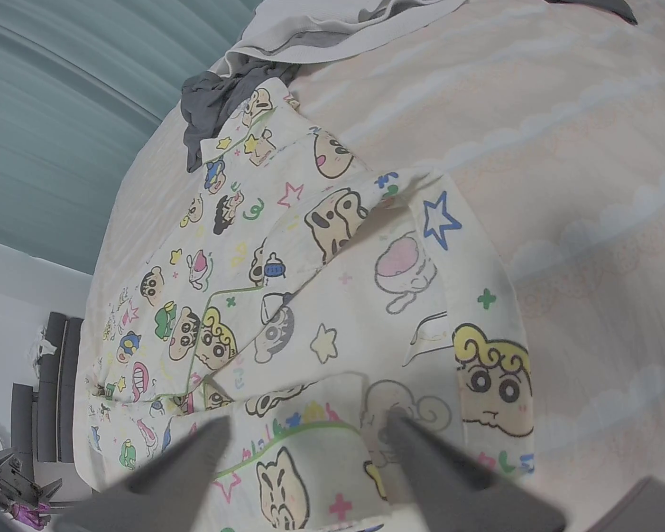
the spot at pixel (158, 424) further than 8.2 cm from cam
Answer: yes
